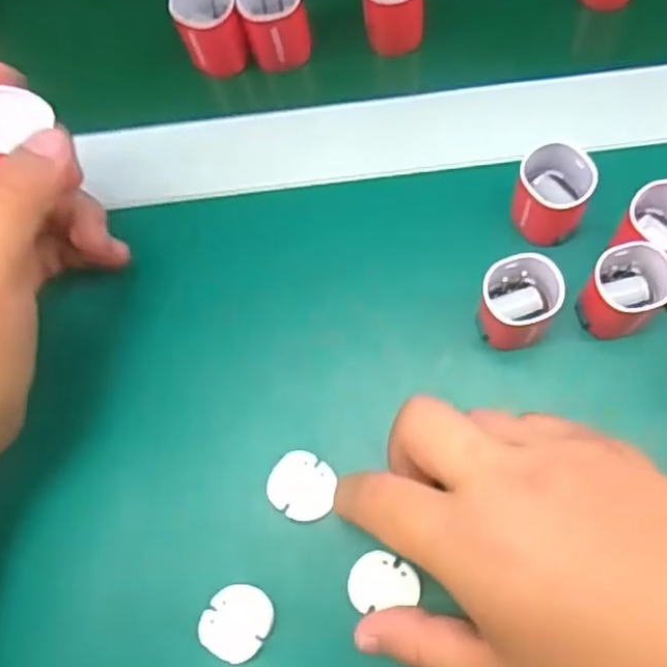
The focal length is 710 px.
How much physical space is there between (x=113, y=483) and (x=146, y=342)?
6.2 centimetres

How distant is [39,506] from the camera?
0.957 feet

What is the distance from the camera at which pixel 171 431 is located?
0.306 m

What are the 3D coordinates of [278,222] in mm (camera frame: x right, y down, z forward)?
(-25, -50, 330)

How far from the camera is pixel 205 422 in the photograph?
0.307 meters

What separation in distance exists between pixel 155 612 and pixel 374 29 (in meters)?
0.287

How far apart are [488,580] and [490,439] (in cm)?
4.6

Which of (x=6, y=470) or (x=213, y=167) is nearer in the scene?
(x=6, y=470)

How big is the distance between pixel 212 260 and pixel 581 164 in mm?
165

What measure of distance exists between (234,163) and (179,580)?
0.187 m

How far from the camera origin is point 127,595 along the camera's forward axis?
29.1cm

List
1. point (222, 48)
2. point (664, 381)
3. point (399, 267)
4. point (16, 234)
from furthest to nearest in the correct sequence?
1. point (222, 48)
2. point (399, 267)
3. point (664, 381)
4. point (16, 234)

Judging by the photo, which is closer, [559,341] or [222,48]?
[559,341]

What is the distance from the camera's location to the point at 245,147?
341 millimetres

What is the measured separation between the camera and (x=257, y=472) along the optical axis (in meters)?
0.298

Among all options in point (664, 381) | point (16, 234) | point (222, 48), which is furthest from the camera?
point (222, 48)

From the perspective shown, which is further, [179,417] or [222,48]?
[222,48]

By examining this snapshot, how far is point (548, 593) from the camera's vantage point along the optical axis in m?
0.198

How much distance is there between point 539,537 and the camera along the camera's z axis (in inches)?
7.99

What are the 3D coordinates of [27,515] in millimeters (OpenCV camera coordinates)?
(-122, 73, 290)

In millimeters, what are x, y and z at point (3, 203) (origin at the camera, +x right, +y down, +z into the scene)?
(-102, -40, 232)

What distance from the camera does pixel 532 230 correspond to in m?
0.306

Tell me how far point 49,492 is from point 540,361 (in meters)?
0.211
